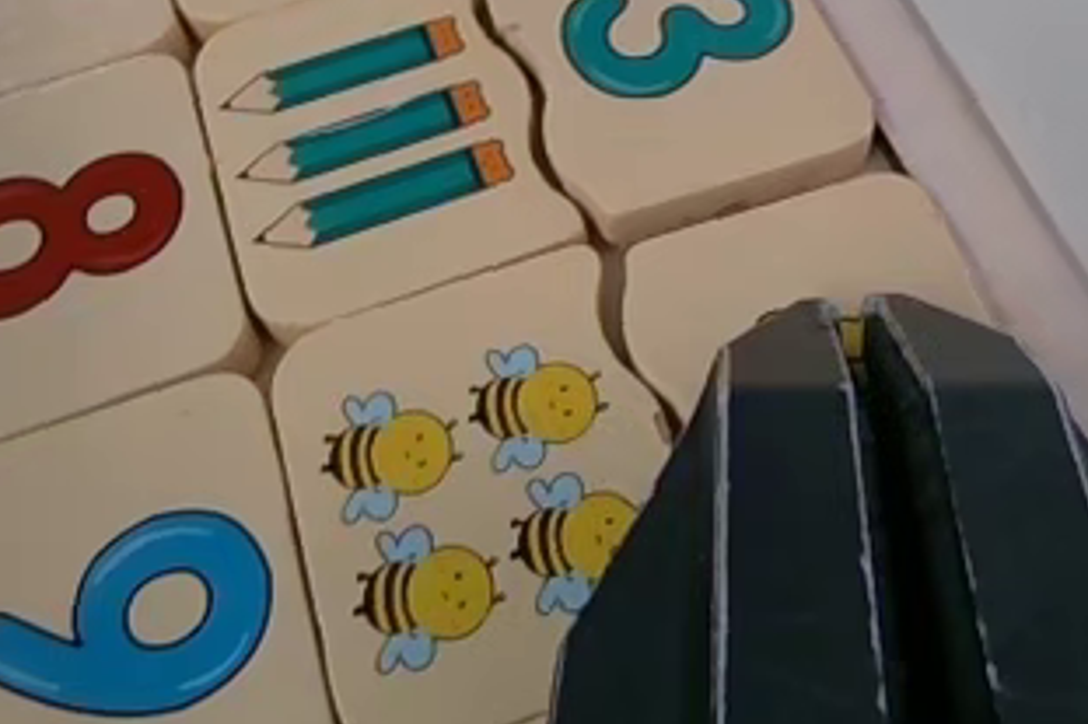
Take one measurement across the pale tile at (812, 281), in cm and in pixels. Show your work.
Physical size ≈ 2.8 cm
Endpoints: (623, 342), (950, 237)
Apparent size = √((950 − 623)² + (342 − 237)²) = 343 px
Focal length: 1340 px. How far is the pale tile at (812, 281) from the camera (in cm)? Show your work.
Distance from the camera = focal length × physical size ÷ apparent size = 1340 × 2.8 ÷ 343 = 10.9 cm
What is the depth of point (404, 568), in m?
0.096
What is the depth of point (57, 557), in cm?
9.8
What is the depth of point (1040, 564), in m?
0.066
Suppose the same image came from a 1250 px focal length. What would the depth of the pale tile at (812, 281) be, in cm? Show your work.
Distance from the camera = focal length × physical size ÷ apparent size = 1250 × 2.8 ÷ 343 = 10.2 cm
